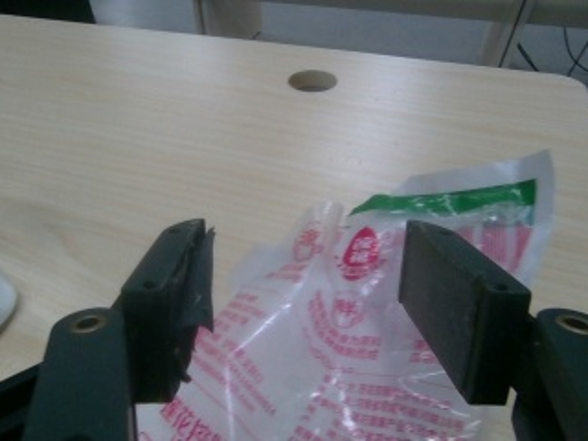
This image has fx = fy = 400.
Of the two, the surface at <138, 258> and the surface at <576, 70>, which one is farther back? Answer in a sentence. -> It would be the surface at <576, 70>.
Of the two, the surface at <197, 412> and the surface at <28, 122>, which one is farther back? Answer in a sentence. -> It would be the surface at <28, 122>.
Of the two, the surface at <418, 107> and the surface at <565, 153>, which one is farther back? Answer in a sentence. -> It would be the surface at <418, 107>.
